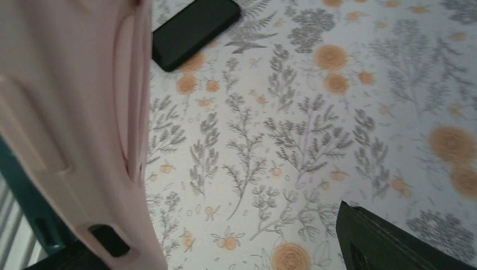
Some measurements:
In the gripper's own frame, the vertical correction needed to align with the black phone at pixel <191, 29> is 2.5 inches up.
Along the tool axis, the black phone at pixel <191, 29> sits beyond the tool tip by 12.6 inches.
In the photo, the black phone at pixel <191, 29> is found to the left of the gripper.
